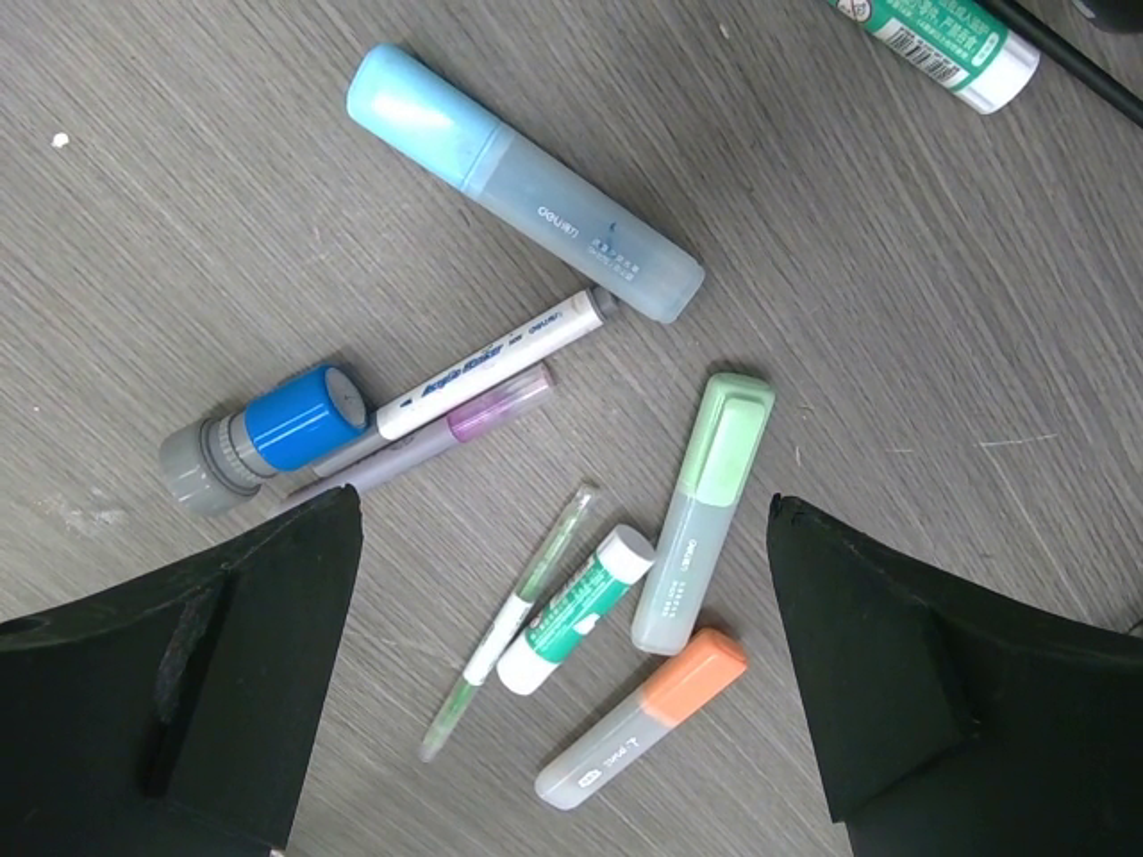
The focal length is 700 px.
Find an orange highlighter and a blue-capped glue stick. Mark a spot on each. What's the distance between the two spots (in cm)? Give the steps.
Orange highlighter: at (711, 659), depth ~ 27.7 cm
Blue-capped glue stick: at (216, 463), depth ~ 22.8 cm
Difference in the image plane ~ 19.0 cm
Depth difference = 27.7 - 22.8 = 4.9 cm
Distance = sqrt(difference in the image plane**2 + depth difference**2) = sqrt(19.0**2 + 4.9**2) = 19.6 cm
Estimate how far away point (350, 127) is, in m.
0.214
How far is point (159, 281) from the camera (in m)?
0.233
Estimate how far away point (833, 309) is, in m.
0.236
